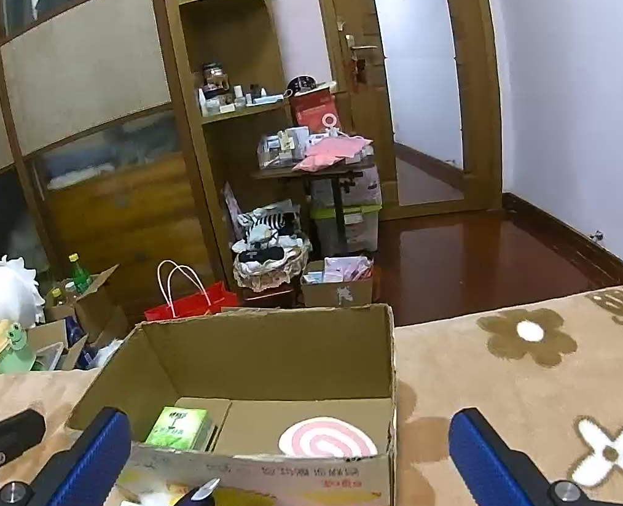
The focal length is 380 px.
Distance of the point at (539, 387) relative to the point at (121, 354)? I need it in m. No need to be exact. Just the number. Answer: 0.40
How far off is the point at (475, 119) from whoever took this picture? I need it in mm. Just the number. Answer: 1834
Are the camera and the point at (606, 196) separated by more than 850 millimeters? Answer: Yes.
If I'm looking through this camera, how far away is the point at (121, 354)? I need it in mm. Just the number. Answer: 309
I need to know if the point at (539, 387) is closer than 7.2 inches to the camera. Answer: No.
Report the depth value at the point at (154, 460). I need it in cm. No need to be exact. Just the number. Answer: 21
